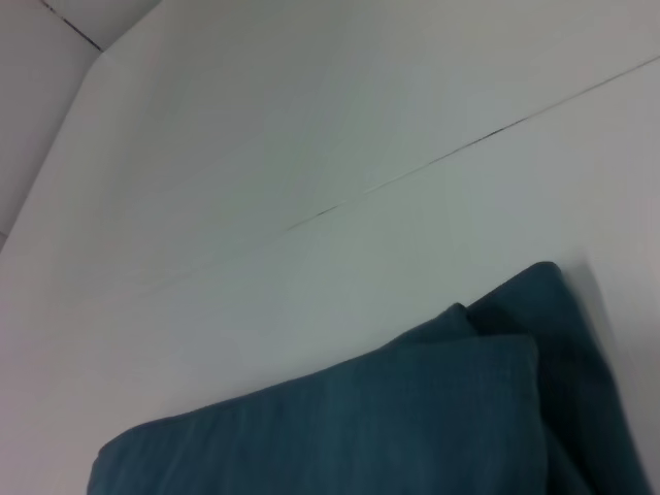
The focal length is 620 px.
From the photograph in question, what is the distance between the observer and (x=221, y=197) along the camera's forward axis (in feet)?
1.620

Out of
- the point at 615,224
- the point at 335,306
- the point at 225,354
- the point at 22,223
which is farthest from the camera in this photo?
the point at 22,223

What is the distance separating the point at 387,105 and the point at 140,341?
244 mm

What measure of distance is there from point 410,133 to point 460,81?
0.133 feet

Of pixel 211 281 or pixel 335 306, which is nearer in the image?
pixel 335 306

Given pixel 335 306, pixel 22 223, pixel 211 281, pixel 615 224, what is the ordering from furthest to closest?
pixel 22 223 → pixel 211 281 → pixel 335 306 → pixel 615 224

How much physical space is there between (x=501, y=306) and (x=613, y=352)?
0.155 ft

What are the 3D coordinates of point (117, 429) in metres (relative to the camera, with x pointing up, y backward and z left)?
(-0.120, -0.419, 0.145)

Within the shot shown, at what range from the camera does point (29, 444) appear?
0.497 m

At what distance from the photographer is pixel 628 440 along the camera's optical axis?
0.680 feet

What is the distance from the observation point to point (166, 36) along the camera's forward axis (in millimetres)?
839

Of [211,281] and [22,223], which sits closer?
[211,281]

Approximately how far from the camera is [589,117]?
0.288 m

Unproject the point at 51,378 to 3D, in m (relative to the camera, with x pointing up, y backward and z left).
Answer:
(-0.109, -0.533, 0.240)

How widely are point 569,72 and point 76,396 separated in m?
0.410

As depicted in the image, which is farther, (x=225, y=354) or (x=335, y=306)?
(x=225, y=354)

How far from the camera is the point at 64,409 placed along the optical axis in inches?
19.12

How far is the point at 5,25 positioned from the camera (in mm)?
946

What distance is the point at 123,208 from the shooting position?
24.53 inches

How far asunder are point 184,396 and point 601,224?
260 mm

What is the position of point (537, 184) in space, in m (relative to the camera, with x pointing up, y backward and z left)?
(0.030, -0.288, -0.093)

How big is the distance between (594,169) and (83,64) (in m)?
0.976

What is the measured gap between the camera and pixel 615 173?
264 mm
